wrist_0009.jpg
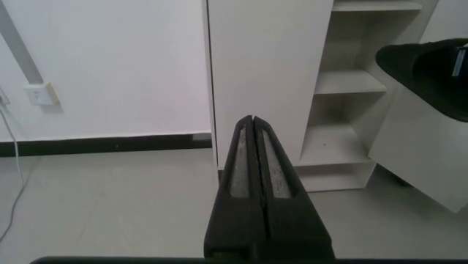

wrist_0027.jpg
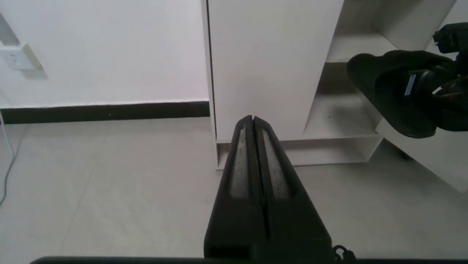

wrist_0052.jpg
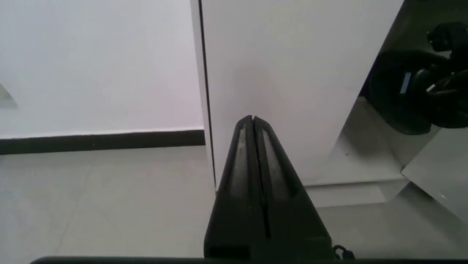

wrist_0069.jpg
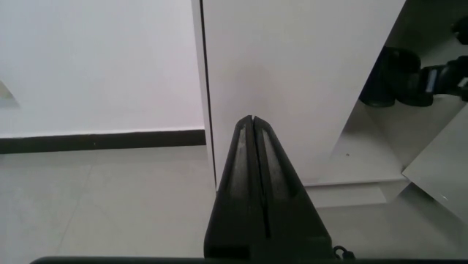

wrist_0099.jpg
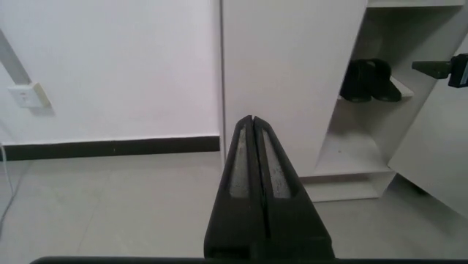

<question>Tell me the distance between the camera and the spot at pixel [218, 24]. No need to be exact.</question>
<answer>Looks like 34 centimeters.</answer>
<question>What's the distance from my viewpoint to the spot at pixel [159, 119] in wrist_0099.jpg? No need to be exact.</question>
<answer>I'd estimate 71 centimeters.</answer>
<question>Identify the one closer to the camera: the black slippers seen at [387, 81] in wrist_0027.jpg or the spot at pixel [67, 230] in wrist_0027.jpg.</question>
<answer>The nearer one is the black slippers seen at [387, 81] in wrist_0027.jpg.</answer>
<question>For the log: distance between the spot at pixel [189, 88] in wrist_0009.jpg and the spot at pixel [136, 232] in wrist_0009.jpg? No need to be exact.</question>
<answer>Close to 43 centimeters.</answer>
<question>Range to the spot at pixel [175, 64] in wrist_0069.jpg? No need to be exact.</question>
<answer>I'd say 53 centimeters.</answer>
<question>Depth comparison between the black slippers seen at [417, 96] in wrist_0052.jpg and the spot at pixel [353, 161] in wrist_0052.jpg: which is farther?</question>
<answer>It's the spot at pixel [353, 161] in wrist_0052.jpg.</answer>
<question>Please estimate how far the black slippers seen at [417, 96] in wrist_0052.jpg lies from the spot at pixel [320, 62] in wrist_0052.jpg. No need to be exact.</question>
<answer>Around 17 centimeters.</answer>
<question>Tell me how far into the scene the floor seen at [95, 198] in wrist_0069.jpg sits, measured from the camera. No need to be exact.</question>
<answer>Approximately 59 centimeters.</answer>
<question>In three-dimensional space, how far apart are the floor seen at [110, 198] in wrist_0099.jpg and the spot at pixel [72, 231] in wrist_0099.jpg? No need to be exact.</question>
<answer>11 centimeters</answer>
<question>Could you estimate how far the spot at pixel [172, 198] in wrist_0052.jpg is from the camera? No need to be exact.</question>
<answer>Roughly 60 centimeters from the viewpoint.</answer>
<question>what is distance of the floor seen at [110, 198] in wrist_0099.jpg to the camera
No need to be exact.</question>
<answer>Roughly 66 centimeters.</answer>
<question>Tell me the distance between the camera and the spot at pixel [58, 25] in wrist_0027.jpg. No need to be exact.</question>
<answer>It's roughly 58 centimeters from the lens.</answer>
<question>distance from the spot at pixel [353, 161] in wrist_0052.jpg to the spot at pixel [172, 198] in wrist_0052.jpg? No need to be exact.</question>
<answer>Straight line: 44 centimeters.</answer>
